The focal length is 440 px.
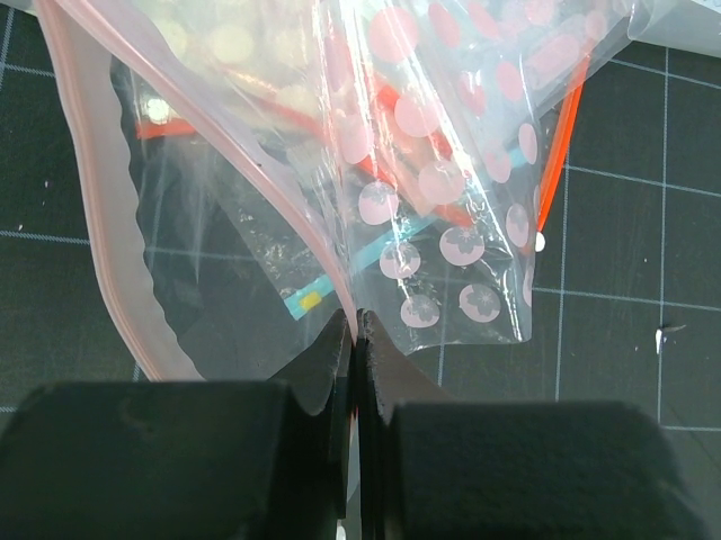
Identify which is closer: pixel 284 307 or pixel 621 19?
pixel 284 307

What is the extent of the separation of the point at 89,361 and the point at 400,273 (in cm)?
21.2

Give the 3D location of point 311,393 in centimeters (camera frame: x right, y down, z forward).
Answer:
(-0.9, 2.2, 7.8)

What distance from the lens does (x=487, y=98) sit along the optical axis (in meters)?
0.33

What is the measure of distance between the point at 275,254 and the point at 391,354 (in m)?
0.21

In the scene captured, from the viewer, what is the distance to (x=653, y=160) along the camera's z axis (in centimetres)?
39.6

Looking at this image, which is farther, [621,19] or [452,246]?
[621,19]

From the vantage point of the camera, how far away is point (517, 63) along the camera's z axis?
0.35 metres

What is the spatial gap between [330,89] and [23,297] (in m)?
0.24

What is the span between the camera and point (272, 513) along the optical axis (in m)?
0.03

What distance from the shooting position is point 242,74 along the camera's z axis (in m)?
0.29

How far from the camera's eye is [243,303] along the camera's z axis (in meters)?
0.30

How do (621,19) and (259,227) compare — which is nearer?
(259,227)

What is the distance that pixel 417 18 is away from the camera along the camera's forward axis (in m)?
0.31

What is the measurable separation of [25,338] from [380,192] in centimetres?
24.4

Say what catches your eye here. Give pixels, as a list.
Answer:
- zipper [96,191]

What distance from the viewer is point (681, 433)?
0.38 metres

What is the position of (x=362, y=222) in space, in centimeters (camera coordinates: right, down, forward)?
(0.0, -3.3, 30.9)
